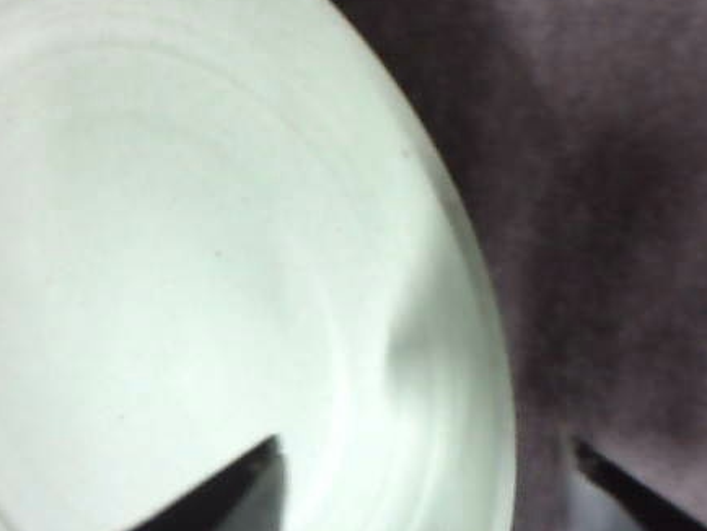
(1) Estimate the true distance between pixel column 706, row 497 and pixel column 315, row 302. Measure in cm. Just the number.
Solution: 8.5
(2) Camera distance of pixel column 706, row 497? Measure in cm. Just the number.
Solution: 12.9
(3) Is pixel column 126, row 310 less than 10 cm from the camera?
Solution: nope
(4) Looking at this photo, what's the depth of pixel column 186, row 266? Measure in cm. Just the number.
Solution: 16.9
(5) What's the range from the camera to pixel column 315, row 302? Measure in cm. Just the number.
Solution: 15.5
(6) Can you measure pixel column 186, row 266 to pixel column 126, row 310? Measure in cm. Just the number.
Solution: 2.1
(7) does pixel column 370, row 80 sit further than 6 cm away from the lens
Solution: yep
